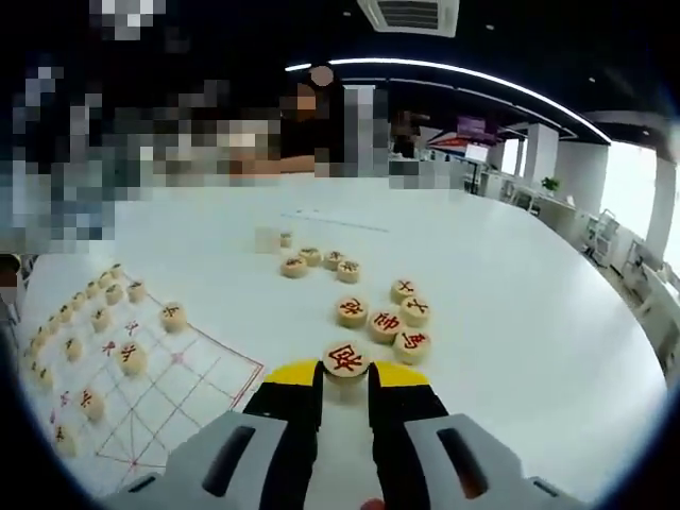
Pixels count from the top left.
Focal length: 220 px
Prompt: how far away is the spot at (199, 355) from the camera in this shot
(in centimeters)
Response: approximately 13 centimeters

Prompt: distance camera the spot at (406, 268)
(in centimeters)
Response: approximately 25 centimeters

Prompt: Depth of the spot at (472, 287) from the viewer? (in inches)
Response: approximately 9 inches

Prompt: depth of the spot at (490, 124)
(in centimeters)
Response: approximately 203 centimeters

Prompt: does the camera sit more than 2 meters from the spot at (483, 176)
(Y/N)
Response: Y

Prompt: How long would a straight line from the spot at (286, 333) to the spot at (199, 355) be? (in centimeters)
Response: approximately 7 centimeters

